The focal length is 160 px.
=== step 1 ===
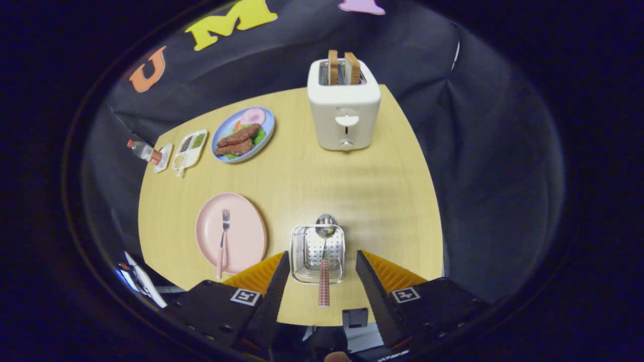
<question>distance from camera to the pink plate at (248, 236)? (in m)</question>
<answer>0.301m.</answer>
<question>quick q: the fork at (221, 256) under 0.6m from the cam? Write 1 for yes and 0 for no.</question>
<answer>1</answer>
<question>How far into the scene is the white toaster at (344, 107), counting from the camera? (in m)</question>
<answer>0.220m.</answer>
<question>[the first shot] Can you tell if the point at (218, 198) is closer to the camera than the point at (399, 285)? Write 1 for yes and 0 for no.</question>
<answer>0</answer>
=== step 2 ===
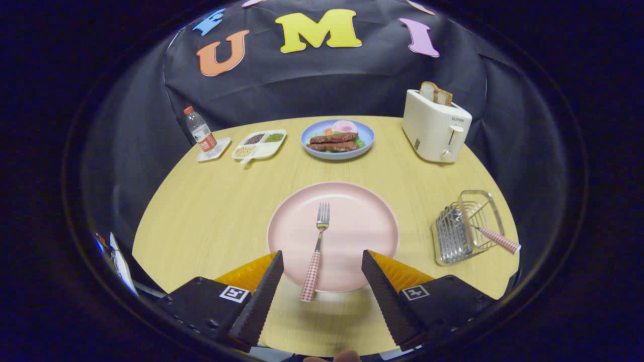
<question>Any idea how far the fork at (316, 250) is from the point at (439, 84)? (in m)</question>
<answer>0.895m.</answer>
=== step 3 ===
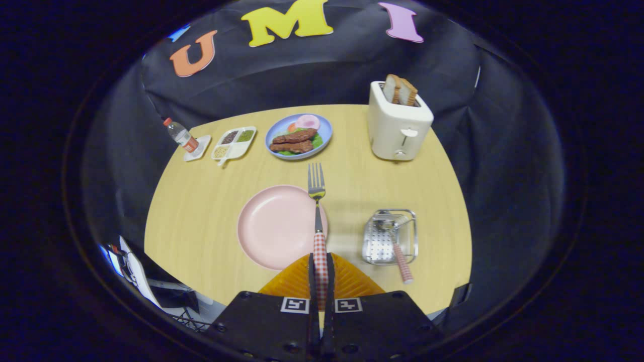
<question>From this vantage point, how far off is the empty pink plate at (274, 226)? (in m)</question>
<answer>0.332m.</answer>
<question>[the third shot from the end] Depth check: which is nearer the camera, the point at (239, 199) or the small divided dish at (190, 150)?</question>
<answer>The point at (239, 199).</answer>
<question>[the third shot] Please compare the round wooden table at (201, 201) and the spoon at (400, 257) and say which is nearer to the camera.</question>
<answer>The spoon.</answer>
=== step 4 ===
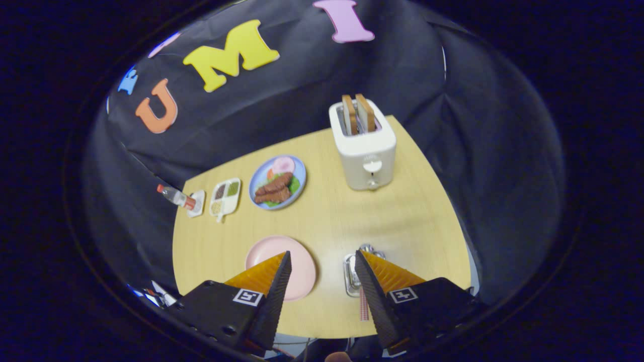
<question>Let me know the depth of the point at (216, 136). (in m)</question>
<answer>0.596m.</answer>
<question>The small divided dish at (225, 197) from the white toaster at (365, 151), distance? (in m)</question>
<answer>0.505m.</answer>
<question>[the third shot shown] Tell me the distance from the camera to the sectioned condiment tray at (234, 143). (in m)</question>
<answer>0.470m.</answer>
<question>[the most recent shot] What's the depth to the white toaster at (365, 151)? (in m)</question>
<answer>0.285m.</answer>
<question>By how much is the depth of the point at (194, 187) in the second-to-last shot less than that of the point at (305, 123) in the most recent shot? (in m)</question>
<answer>0.249m.</answer>
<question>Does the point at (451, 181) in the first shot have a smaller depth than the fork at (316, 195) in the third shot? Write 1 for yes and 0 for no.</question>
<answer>0</answer>
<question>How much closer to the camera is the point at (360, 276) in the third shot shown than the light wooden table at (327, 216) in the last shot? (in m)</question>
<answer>0.317m.</answer>
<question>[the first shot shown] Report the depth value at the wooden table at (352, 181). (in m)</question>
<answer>0.340m.</answer>
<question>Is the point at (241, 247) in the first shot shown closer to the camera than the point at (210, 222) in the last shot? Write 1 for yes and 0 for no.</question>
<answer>1</answer>
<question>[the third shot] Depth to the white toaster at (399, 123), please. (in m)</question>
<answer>0.283m.</answer>
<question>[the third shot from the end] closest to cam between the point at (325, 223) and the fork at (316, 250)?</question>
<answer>The fork at (316, 250).</answer>
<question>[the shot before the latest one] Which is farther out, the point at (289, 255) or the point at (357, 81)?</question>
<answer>The point at (357, 81).</answer>
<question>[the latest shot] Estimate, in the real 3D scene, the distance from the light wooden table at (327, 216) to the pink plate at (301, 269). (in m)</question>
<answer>0.171m.</answer>
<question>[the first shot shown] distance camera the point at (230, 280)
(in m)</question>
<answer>0.075m.</answer>
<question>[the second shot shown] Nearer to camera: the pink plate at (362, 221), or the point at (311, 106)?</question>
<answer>The pink plate at (362, 221).</answer>
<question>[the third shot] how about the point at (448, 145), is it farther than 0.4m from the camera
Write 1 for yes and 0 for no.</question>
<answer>1</answer>
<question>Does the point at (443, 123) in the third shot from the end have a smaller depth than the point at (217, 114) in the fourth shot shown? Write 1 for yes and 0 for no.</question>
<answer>1</answer>
